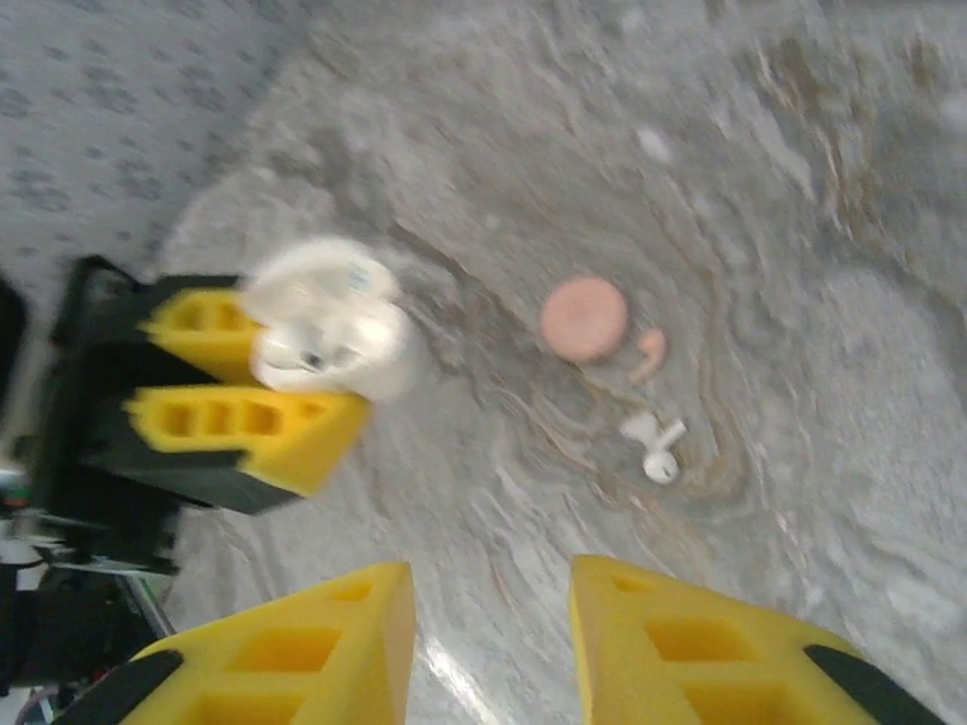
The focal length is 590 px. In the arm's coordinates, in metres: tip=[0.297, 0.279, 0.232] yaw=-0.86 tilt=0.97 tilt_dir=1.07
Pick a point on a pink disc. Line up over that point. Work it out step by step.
Pink disc: pixel (583, 319)
Spot straight below the gripper: (709, 618)
Gap right in the picture: about -0.036 m
Gap up in the picture: about 0.151 m
Picture right, in the arm's axes = (cos(yaw), sin(yaw)) = (cos(-0.86), sin(-0.86)) = (0.652, -0.758)
Picture up, in the arm's axes = (-sin(yaw), cos(yaw)) = (0.758, 0.652)
Move = gap right * picture right + gap up * picture up = -0.036 * (0.652, -0.758) + 0.151 * (0.758, 0.652) = (0.091, 0.126) m
Goal = tip + move = (0.297, 0.279) + (0.091, 0.126) = (0.388, 0.405) m
Distance to move = sqrt(0.091^2 + 0.126^2) = 0.155 m
Lined up already (within 0.02 m)? 0.155 >= 0.02, so no
